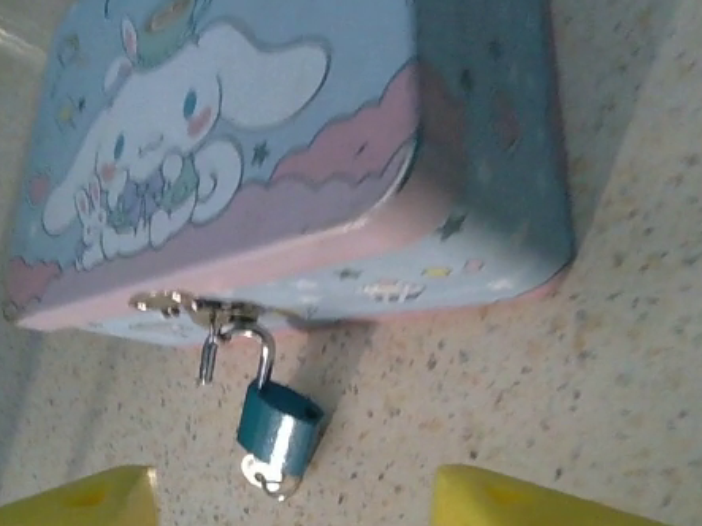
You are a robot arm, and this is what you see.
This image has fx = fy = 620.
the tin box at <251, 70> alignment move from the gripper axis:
left: 0.9cm and up: 5.0cm
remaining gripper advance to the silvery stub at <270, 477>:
8.2cm
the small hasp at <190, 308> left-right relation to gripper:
left
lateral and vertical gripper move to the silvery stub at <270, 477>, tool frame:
left: 0.6cm and down: 7.9cm
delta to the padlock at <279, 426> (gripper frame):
left: 0.3cm, down: 5.3cm and forward: 7.8cm
